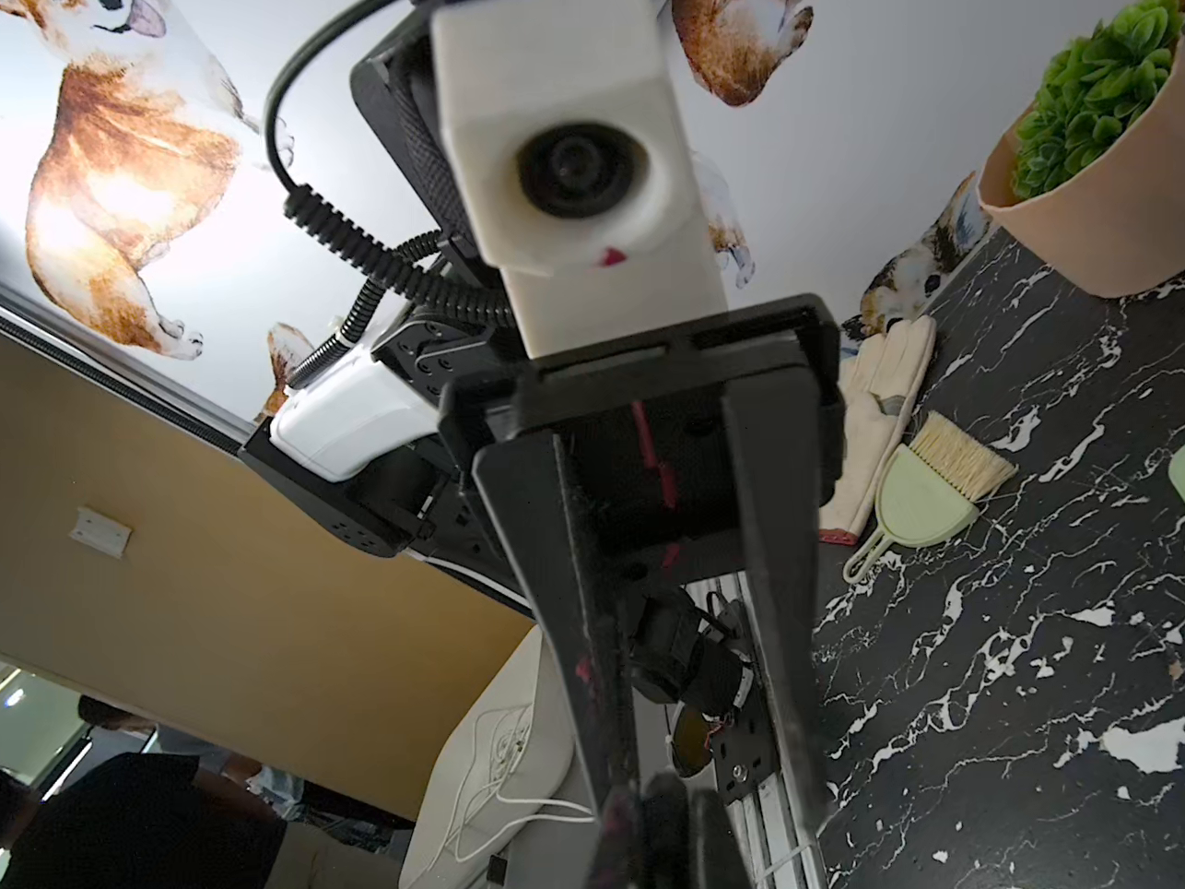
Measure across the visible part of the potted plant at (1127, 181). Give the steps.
Real span: about 16.4 cm
Endpoints: (1054, 58), (1181, 270)
Span in the image = sqrt((1181 - 1054)^2 + (270 - 58)^2) = 247 px
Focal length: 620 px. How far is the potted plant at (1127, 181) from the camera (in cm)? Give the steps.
Depth = focal length * real span / span in the image = 620 * 16.4 / 247 = 41.2 cm
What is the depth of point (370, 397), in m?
0.286
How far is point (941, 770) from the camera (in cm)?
40.7
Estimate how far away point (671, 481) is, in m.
0.142
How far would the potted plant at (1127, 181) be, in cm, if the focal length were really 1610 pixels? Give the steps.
Depth = focal length * real span / span in the image = 1610 * 16.4 / 247 = 106.9 cm
